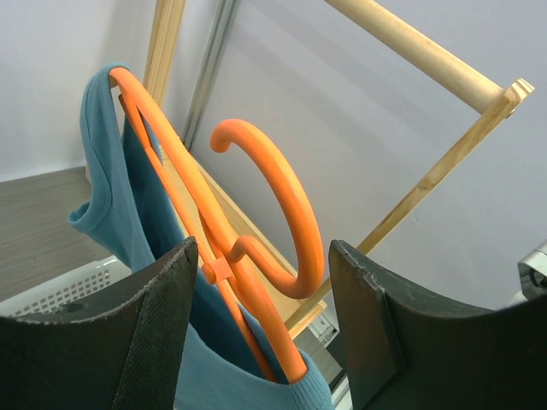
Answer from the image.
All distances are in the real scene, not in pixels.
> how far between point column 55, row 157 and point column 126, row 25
33.0 cm
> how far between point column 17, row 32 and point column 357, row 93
57.6 cm
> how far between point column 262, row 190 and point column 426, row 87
45.5 cm
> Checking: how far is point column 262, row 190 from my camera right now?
86.8 cm
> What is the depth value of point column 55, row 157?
74.0 cm
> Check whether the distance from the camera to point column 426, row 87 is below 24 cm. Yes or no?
No
